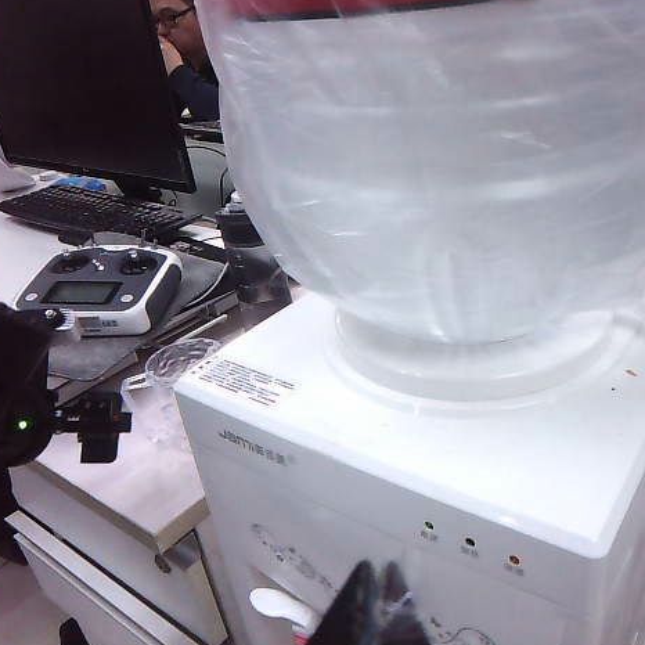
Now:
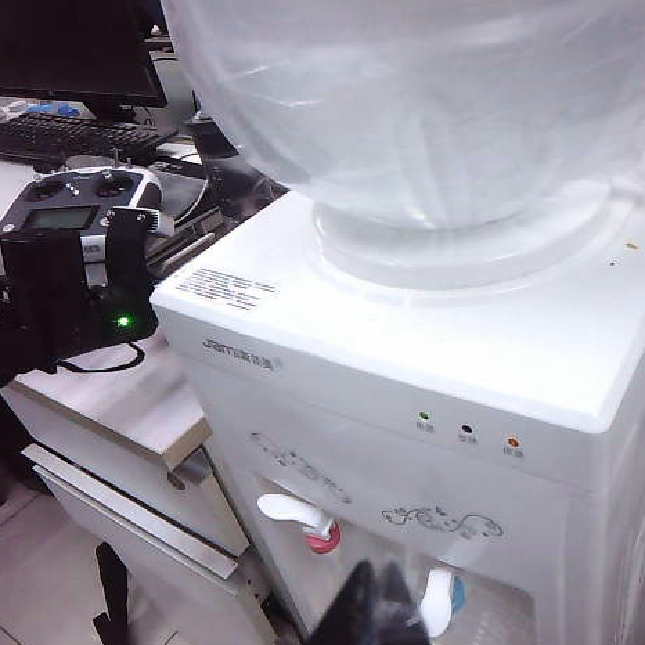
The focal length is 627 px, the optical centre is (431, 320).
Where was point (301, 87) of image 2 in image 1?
[347, 220]
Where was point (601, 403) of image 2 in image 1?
[601, 527]
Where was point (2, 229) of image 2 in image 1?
[24, 297]
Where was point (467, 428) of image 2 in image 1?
[470, 541]
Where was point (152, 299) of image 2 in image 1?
[177, 388]
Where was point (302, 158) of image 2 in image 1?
[339, 277]
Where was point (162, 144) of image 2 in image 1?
[186, 226]
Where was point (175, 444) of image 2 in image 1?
[168, 526]
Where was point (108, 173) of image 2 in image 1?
[134, 253]
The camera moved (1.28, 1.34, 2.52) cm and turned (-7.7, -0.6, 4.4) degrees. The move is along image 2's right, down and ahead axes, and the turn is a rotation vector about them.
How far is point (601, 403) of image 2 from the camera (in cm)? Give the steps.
Same point in image 1: (601, 527)
Lens distortion: small
Corrected for the turn = (601, 527) rotated by (7.7, 0.6, -4.4) degrees = (614, 424)
Parallax in y = 424 − 403 = 21 px
Pixels from centre = 424 − 320 = 104 px
Depth = (focal length × move down − pixels from centre × move ahead) ÷ parallax = (627 × 1.34 − 104 × 2.52) ÷ 21 = (840.18 − 262.08) ÷ 21 = 578.1 ÷ 21 = 27.5 cm
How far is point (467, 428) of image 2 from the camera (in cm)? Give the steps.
Same point in image 1: (470, 541)
Lens distortion: small
Corrected for the turn = (470, 541) rotated by (7.7, 0.6, -4.4) degrees = (488, 447)
Parallax in x = 488 − 467 = 21 px
Pixels from centre = 488 − 431 = 57 px
Depth = (focal length × move right − pixels from centre × move ahead) ÷ parallax = (627 × 1.28 − 57 × 2.52) ÷ 21 = (802.56 − 143.64) ÷ 21 = 658.92 ÷ 21 = 31.4 cm
